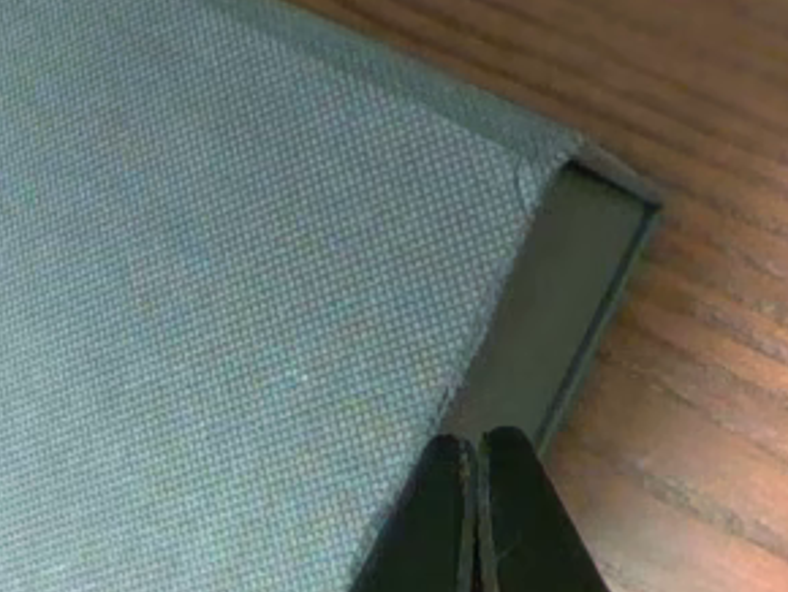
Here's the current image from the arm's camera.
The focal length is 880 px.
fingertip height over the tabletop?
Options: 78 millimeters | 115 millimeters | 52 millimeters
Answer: 78 millimeters
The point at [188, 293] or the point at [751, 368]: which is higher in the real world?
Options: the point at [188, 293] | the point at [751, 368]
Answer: the point at [188, 293]
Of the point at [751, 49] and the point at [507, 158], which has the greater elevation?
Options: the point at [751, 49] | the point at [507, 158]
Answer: the point at [507, 158]
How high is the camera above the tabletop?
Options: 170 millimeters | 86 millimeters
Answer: 170 millimeters
